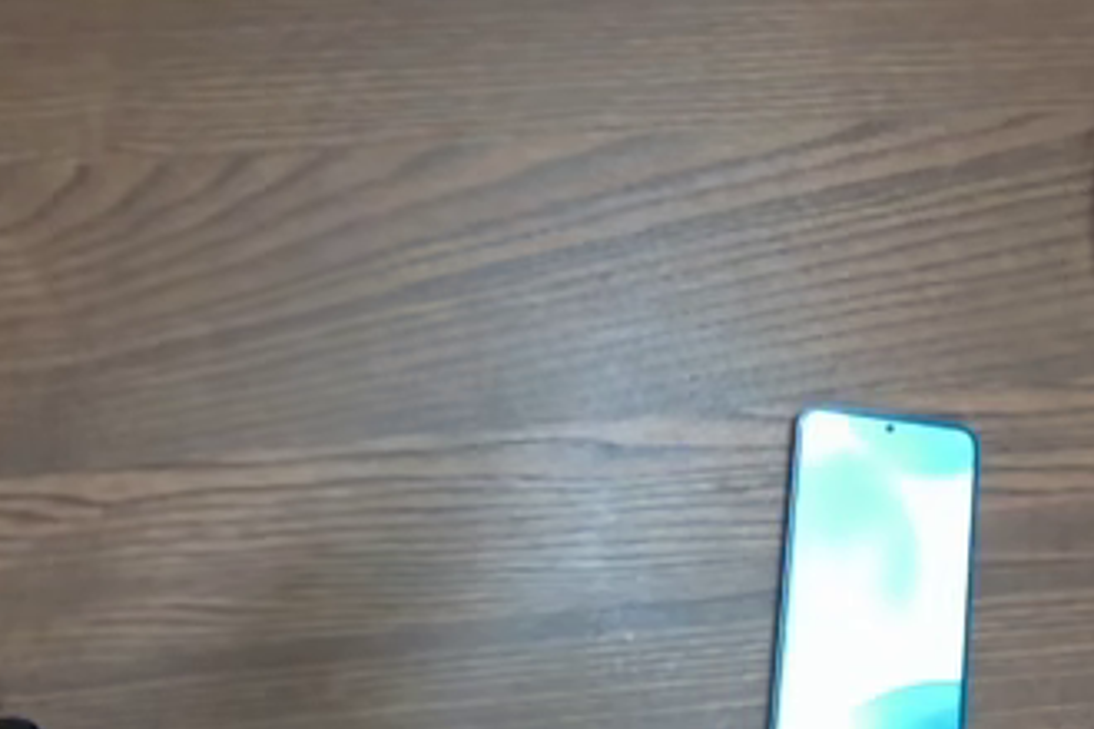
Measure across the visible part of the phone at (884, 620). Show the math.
Real span ≈ 7.4 cm
Opposite edges: (782, 612), (966, 628)
Apparent span = √((966 − 782)² + (628 − 612)²) = 185 px
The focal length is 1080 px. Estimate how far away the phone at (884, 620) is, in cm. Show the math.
Distance from the camera = focal length × real span / apparent span = 1080 × 7.4 / 185 = 43.2 cm
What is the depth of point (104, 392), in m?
0.410
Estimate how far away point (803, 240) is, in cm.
45.1
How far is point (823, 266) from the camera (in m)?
0.450
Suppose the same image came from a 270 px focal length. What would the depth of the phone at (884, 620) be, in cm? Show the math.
Distance from the camera = focal length × real span / apparent span = 270 × 7.4 / 185 = 10.8 cm
